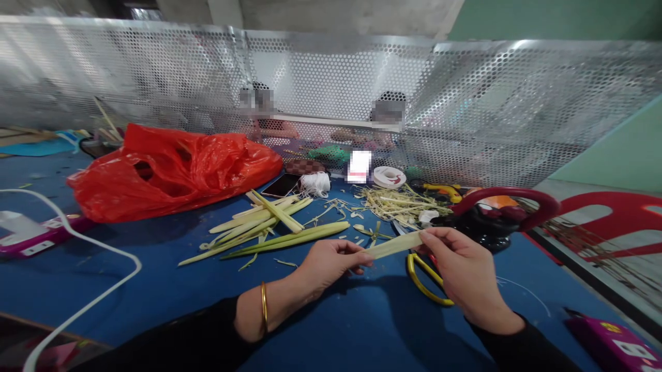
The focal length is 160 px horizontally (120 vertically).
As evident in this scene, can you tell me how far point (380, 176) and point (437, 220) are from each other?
0.243m

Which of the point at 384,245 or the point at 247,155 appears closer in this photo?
the point at 384,245

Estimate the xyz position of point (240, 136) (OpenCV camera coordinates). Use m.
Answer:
(-0.223, -0.168, 0.412)

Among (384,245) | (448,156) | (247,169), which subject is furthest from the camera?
(448,156)

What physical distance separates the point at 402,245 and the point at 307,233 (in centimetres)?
18.0

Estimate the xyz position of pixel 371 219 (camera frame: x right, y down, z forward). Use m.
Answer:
(0.116, 0.116, 0.417)

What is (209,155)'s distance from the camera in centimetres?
30.3

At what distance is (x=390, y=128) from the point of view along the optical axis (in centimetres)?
50.5

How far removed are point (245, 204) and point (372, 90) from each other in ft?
1.828

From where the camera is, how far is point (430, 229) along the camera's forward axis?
0.246m

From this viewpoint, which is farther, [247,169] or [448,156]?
[448,156]

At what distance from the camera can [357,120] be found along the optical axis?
1.677ft

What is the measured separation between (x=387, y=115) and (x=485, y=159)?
353mm

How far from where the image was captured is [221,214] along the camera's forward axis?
0.392 meters

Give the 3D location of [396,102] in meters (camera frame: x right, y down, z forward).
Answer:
(0.199, -0.316, 0.458)

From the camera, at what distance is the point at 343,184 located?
583mm

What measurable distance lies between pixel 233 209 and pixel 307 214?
0.626ft

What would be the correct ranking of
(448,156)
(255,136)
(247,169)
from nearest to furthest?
(247,169)
(448,156)
(255,136)

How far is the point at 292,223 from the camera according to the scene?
0.348m

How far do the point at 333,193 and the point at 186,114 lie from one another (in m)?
0.653

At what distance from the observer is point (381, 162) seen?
23.52 inches

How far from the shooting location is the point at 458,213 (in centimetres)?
31.7

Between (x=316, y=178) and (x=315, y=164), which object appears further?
(x=315, y=164)
